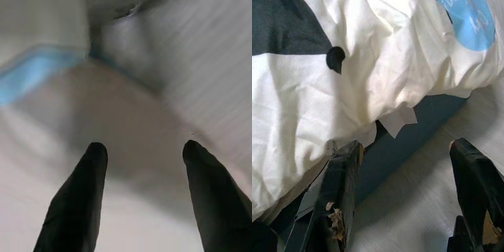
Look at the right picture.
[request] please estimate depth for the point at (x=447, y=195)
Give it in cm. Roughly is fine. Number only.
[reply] 46
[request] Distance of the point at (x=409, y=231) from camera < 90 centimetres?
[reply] yes
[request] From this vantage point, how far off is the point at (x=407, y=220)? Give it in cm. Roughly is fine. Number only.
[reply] 47
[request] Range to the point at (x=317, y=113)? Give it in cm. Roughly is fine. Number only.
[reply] 14
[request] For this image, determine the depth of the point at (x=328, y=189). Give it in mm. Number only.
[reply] 70
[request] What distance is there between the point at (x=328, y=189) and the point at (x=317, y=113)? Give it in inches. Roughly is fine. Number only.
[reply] 3
